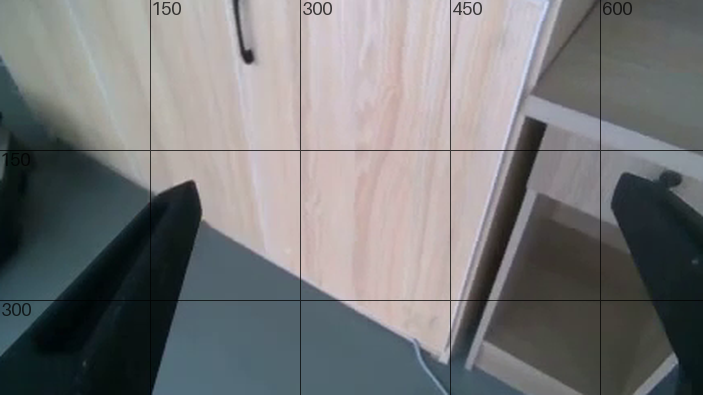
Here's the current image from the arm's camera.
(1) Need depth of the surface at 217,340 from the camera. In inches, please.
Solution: roughly 43.4in
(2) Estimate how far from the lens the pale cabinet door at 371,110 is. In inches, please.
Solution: roughly 28.7in
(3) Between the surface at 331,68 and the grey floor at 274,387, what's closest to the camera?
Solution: the surface at 331,68
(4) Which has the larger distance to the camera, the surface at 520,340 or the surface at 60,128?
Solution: the surface at 60,128
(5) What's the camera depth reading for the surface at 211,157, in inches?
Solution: roughly 40.8in
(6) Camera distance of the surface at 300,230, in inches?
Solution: roughly 40.1in
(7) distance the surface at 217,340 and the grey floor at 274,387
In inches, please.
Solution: roughly 6.4in
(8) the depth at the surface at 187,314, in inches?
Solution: roughly 44.6in
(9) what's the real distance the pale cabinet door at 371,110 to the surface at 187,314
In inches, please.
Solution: roughly 26.2in
